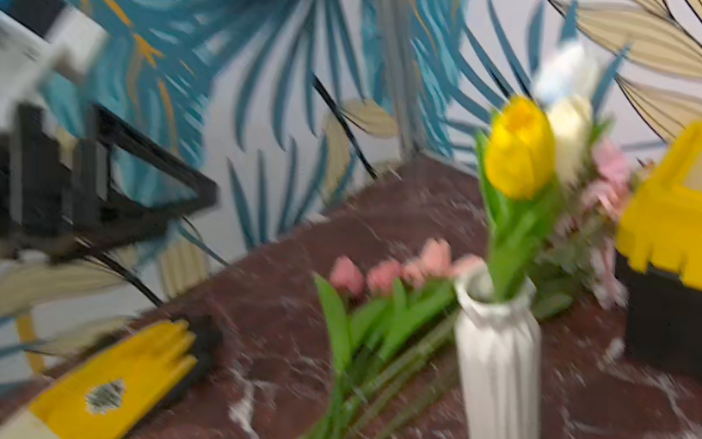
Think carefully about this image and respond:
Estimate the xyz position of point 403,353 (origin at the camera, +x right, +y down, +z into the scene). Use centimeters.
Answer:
(5.6, 13.1, 60.3)

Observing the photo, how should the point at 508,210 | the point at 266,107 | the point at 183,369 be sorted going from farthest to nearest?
1. the point at 266,107
2. the point at 183,369
3. the point at 508,210

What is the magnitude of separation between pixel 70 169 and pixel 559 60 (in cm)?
27.8

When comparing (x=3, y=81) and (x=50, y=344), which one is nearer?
(x=3, y=81)

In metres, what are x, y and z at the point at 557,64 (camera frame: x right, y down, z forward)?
(0.121, -0.083, 0.337)

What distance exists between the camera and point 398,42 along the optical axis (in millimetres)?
931

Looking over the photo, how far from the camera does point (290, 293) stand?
0.73m

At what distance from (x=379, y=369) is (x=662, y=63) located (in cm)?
43.1

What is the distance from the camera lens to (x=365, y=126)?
97.2 centimetres

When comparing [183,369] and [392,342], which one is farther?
[183,369]

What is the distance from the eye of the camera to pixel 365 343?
0.60 metres

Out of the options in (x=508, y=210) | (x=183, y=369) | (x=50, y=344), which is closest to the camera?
(x=508, y=210)

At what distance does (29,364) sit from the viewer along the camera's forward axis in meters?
0.78

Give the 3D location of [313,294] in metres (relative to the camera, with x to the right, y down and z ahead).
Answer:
(-0.040, 0.087, 0.723)

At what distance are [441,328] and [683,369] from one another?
0.25 metres

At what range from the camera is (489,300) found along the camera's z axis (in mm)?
376

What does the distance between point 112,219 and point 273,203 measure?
0.55 metres

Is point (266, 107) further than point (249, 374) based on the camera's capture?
Yes

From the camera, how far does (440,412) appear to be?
0.53 m

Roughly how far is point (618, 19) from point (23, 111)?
0.56 m

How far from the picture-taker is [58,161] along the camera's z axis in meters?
0.37

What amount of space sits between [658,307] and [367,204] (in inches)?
18.77

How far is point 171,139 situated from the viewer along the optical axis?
80.0cm
